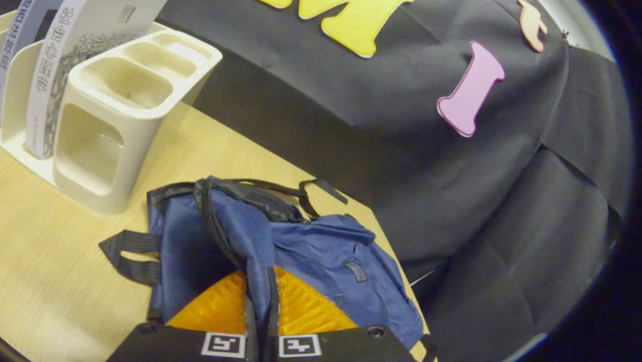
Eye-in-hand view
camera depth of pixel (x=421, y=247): 81.5 cm.
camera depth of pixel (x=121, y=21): 16.1 cm.
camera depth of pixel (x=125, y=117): 14.7 cm.
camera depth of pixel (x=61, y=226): 14.4 cm.
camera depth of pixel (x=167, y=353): 4.8 cm.
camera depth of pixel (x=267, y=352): 6.5 cm.
